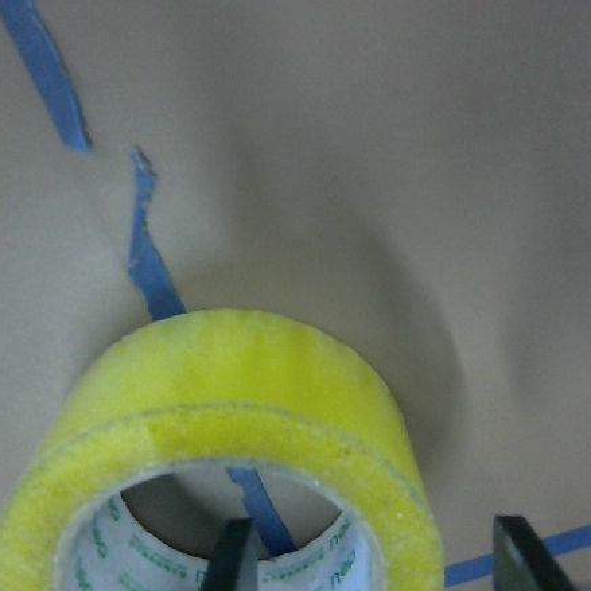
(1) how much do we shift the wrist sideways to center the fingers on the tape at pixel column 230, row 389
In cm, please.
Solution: left: 3.4 centimetres
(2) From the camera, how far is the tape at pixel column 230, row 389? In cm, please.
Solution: 14.3 centimetres
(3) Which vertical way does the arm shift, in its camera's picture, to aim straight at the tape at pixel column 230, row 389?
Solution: up
